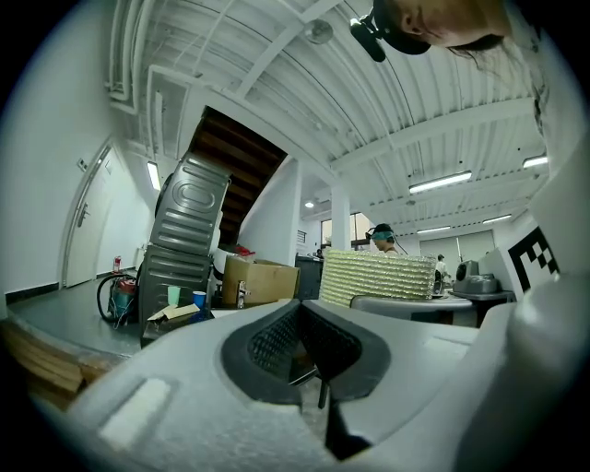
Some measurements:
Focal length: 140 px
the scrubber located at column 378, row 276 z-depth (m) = 0.12
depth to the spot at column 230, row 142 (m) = 1.63
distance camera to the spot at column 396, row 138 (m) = 1.41
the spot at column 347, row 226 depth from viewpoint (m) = 2.14
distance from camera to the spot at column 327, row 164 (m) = 2.07
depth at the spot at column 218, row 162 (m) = 1.71
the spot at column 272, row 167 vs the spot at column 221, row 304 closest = spot at column 221, row 304
